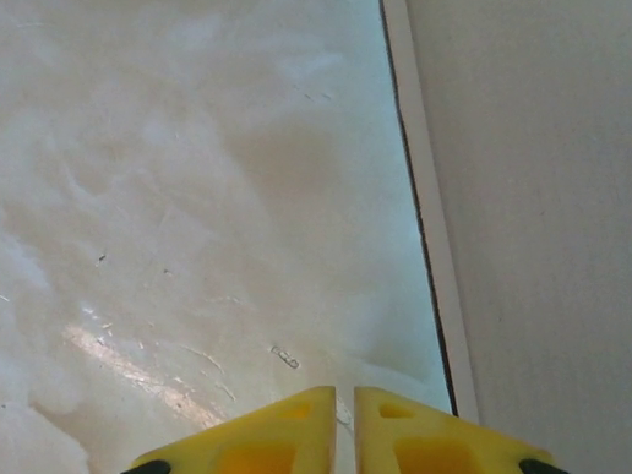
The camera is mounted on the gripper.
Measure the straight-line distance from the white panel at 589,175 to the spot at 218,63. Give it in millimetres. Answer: approximately 90 millimetres
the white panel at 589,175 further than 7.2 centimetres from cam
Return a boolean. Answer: true
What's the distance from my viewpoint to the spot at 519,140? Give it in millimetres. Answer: approximately 105 millimetres
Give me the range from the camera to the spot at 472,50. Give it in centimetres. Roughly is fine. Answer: approximately 11 centimetres
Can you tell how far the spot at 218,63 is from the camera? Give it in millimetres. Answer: approximately 117 millimetres
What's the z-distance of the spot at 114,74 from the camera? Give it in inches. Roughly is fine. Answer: approximately 5 inches
